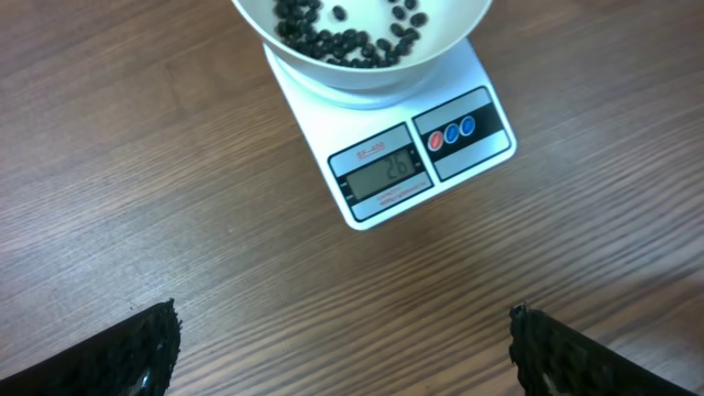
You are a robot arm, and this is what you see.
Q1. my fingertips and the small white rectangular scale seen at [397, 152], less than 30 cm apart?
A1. yes

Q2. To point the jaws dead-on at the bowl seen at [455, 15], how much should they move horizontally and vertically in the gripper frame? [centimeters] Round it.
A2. right 7 cm and up 8 cm

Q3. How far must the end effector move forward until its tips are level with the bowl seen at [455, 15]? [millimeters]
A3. about 193 mm

